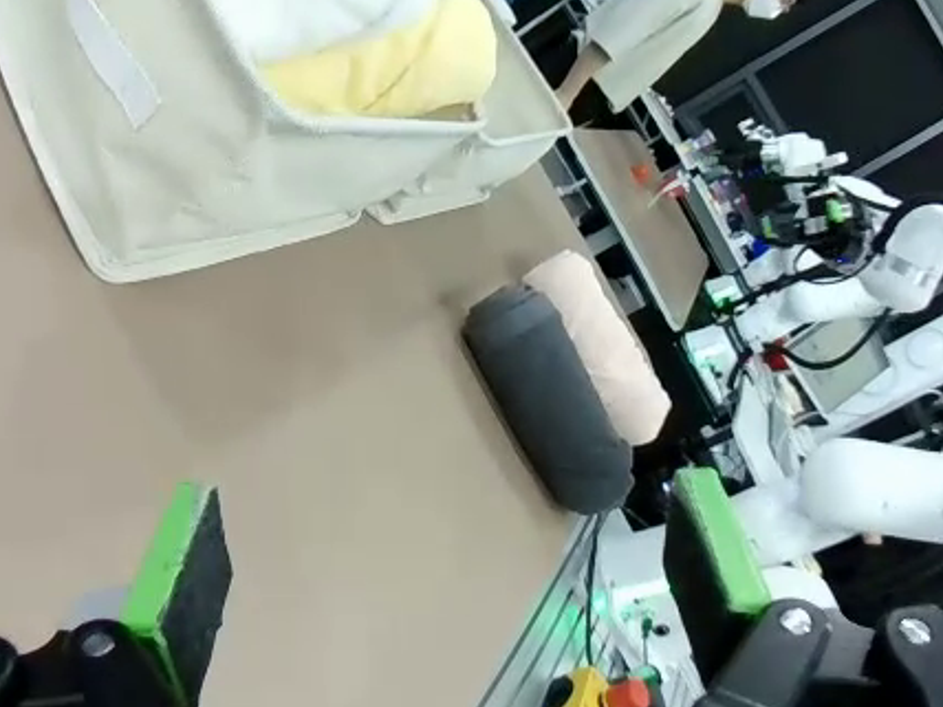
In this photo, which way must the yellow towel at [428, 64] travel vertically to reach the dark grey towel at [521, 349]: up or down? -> down
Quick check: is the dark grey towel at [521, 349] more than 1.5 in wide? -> yes
